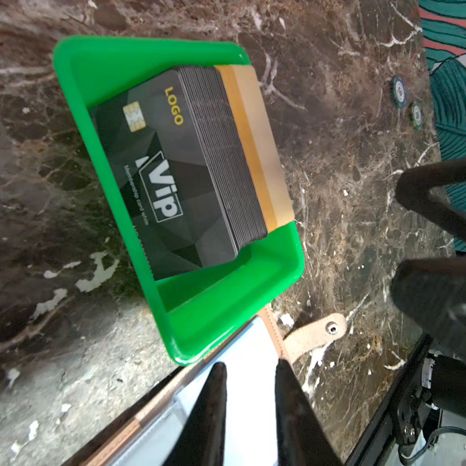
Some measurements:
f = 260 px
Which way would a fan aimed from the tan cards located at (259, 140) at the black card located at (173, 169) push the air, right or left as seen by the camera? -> left
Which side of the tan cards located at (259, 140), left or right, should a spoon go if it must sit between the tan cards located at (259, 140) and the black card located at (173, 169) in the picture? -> left
